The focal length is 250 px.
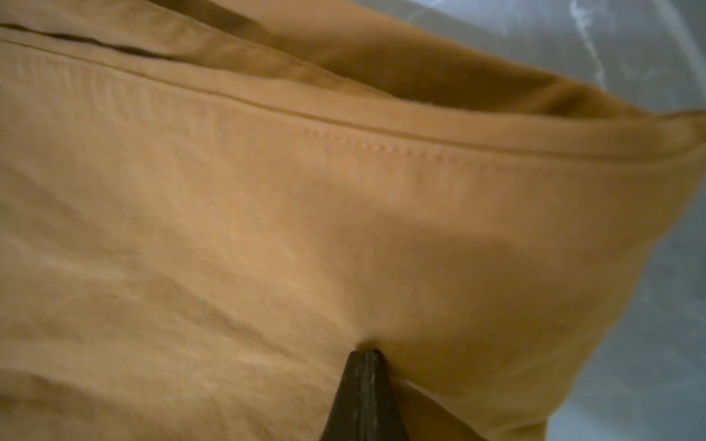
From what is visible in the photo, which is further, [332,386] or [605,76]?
[332,386]

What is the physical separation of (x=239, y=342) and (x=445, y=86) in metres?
0.123

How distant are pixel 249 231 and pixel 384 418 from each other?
0.071m

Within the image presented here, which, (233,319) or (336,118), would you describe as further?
(233,319)

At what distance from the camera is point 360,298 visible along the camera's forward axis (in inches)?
3.60

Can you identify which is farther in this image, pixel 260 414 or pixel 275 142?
pixel 260 414

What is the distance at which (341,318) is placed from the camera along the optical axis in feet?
0.314

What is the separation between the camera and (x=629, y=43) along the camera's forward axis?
7.4 centimetres

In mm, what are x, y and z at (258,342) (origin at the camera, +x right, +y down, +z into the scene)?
(-40, 48, 107)

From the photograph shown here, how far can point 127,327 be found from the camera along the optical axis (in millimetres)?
123

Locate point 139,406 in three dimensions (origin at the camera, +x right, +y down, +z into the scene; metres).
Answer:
(-0.105, 0.086, 0.125)

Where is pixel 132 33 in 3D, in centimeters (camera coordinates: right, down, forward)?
(-8.1, -6.4, 9.4)

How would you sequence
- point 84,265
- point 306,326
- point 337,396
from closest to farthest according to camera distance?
1. point 337,396
2. point 306,326
3. point 84,265

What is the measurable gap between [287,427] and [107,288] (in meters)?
0.107

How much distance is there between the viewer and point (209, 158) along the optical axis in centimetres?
9.0

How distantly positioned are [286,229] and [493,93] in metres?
0.081

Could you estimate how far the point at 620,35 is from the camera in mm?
75

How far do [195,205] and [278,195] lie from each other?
3.7cm

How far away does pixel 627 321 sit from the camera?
0.255 feet

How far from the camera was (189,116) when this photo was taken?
3.46 inches

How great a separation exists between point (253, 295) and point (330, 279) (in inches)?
1.38

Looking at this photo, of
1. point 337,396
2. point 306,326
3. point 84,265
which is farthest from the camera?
point 84,265

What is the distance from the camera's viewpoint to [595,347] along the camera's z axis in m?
0.080
